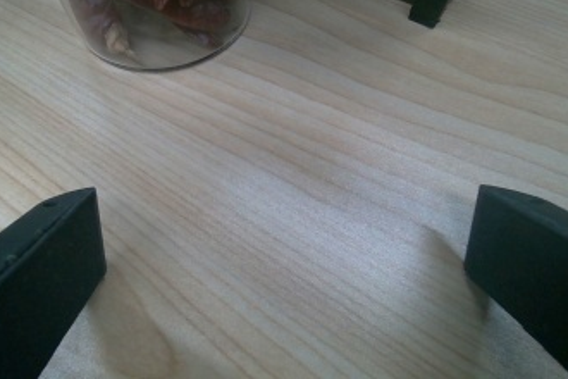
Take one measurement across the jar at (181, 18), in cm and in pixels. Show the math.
Physical size ≈ 5.7 cm
Opposite edges: (71, 18), (246, 18)
Apparent size = 246 - 71 = 175 px
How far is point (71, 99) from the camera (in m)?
0.12
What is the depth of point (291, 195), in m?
0.10
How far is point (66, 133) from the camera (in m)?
0.11
